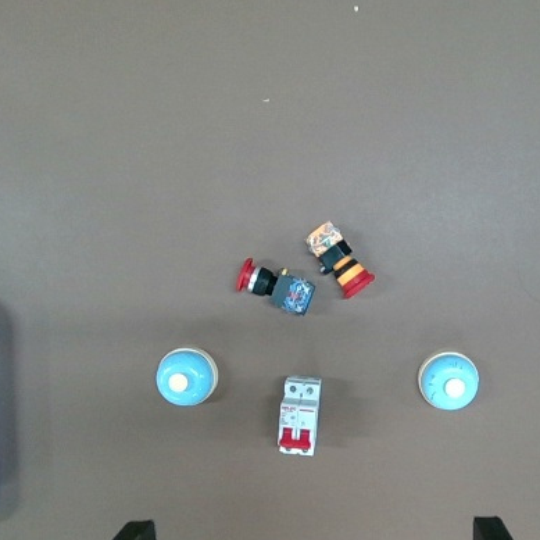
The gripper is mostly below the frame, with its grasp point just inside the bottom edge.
(1) If the end effector travels 81 cm straight along where it's pointed, does it stop short of the breaker at (299, 417)? Yes or no?
Solution: no
